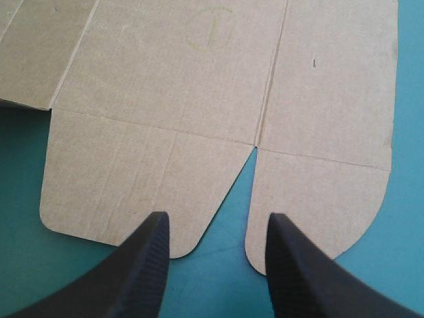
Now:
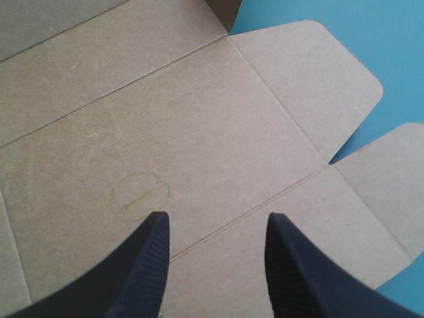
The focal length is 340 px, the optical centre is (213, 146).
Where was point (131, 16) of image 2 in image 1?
out of view
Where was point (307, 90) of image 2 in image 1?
out of view
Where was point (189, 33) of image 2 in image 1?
out of view
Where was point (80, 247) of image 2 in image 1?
[103, 188]
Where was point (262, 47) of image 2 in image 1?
out of view
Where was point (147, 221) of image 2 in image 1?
on the gripper
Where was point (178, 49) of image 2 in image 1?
out of view
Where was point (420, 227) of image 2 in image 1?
out of view
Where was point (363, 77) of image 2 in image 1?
out of view
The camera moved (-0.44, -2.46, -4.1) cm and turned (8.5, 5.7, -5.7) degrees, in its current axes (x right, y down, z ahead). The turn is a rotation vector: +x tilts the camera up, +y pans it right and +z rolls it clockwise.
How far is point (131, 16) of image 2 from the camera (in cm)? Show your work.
Same point in image 1: out of view, so can't triangulate
Estimated depth: about 45.0 cm
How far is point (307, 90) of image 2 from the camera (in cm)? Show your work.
Same point in image 1: out of view, so can't triangulate
Estimated depth: about 39.4 cm
